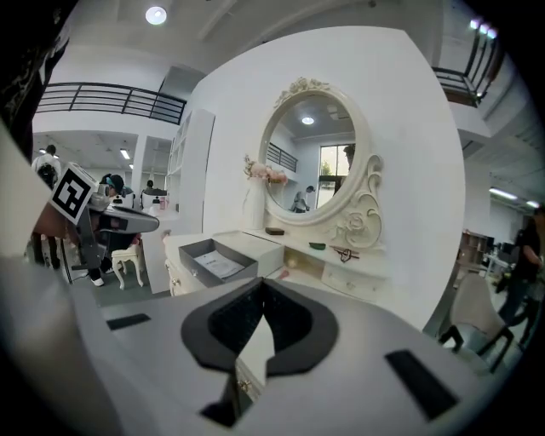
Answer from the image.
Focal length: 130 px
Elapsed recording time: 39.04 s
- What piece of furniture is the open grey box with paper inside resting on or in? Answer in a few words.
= The white dressing table
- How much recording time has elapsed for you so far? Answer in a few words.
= 39.04 s
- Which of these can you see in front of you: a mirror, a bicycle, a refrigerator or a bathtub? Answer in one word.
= Mirror
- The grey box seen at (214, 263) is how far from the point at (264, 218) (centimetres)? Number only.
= 33.3
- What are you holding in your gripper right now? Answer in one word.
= Nothing
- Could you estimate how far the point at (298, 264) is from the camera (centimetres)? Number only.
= 43.5
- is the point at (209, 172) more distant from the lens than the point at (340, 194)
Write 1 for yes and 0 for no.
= 1
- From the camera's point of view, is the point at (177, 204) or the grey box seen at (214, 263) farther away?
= point at (177, 204)
